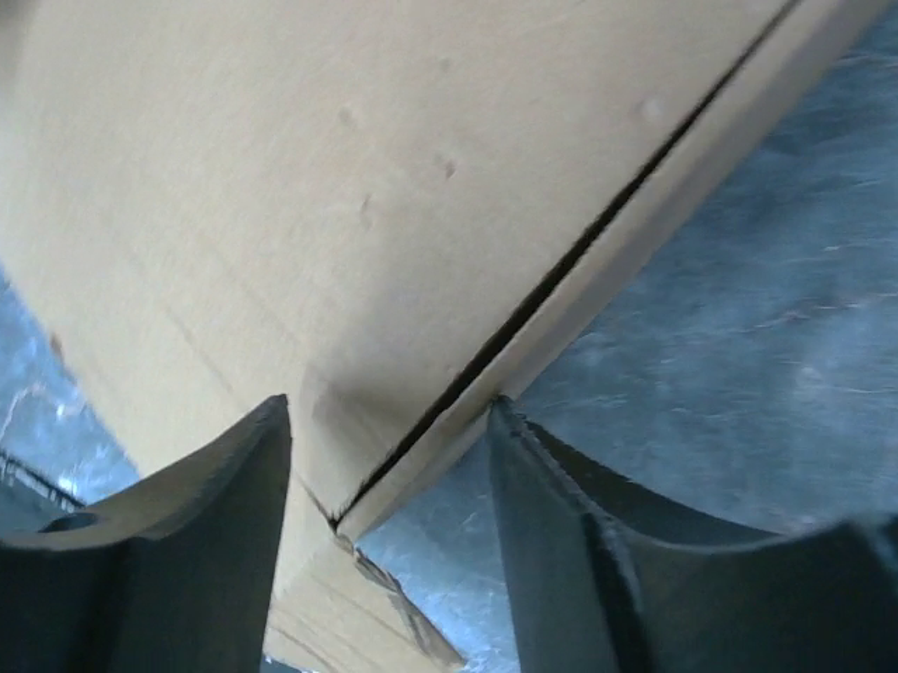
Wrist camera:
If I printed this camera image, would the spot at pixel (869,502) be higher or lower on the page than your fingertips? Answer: Lower.
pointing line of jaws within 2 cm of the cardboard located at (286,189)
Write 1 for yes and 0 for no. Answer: 0
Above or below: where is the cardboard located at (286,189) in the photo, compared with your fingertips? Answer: Above.
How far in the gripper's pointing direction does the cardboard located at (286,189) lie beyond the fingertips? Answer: 49 mm.
